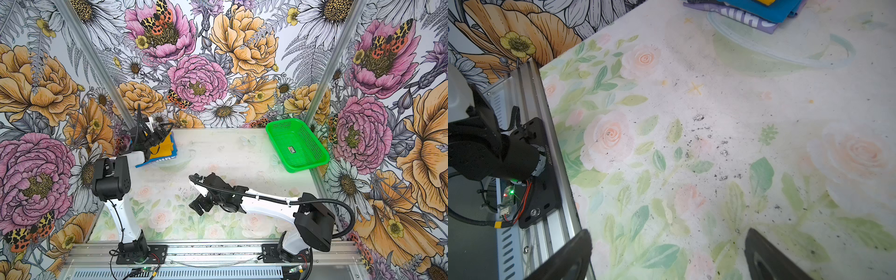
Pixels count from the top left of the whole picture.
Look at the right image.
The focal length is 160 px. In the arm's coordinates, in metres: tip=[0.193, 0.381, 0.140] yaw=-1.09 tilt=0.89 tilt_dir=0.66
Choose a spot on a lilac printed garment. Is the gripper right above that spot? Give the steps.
Lilac printed garment: pixel (763, 26)
Going straight down, the gripper lands at: (687, 226)
Error right in the image ≈ 0.163 m
Error up in the image ≈ 0.324 m
Image right, in the arm's axes = (cos(yaw), sin(yaw)) = (cos(-1.09), sin(-1.09)) = (0.462, -0.887)
Image up, in the arm's axes = (-sin(yaw), cos(yaw)) = (0.887, 0.462)
Move = error right × image right + error up × image up = 0.163 × (0.462, -0.887) + 0.324 × (0.887, 0.462) = (0.363, 0.005) m
New position = tip + move = (0.193, 0.381) + (0.363, 0.005) = (0.556, 0.386) m
Distance to move = √(0.363² + 0.005²) = 0.363 m
Lined up (within 0.02 m)? 0.363 ≥ 0.02, so no
